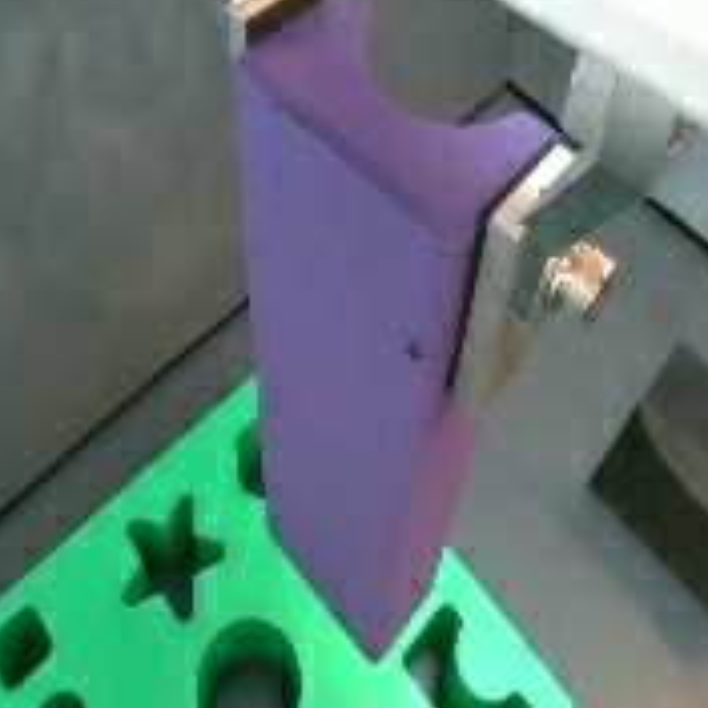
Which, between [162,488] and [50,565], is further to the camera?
[162,488]

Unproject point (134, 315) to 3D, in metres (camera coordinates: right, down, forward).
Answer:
(-0.149, -0.019, 0.426)

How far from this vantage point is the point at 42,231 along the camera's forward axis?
386 mm

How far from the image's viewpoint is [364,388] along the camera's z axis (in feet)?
0.49

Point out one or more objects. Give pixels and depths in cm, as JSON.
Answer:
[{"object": "green board", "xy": [14, 657], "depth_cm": 32.2}]

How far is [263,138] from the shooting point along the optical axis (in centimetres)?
13.8

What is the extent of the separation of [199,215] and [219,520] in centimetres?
18.1

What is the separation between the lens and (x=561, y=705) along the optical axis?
0.32 meters

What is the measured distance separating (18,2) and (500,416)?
0.37 metres

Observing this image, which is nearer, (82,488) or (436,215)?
(436,215)

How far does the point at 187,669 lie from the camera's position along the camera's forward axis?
30.6 cm

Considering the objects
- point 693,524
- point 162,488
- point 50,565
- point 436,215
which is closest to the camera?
point 436,215

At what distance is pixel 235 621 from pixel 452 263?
0.819ft

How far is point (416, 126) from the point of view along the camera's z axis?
0.13 meters

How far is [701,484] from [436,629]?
0.22 metres

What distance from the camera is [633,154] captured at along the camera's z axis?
3.67 inches

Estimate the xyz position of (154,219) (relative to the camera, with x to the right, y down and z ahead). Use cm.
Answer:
(-13.6, -6.9, 43.0)

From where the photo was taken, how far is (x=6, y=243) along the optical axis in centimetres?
37.2
